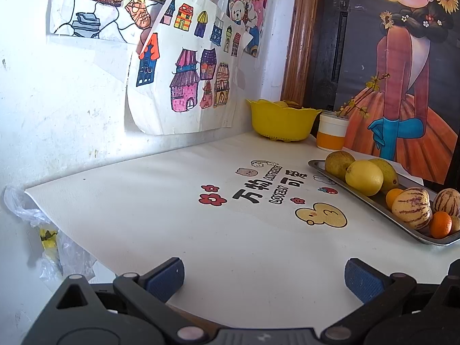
What's the overall length of the yellow bowl? A rough figure will do. Tell me briefly. Answer: My estimate is 16 cm.
Depth of the yellow lemon near (363, 176) from the viewer? A rough figure will do. Tell me briefly. Answer: 34 cm from the camera.
Guess how far the yellow bowl is from the lens. A rough figure will do. Tell me briefly. Answer: Looks like 62 cm.
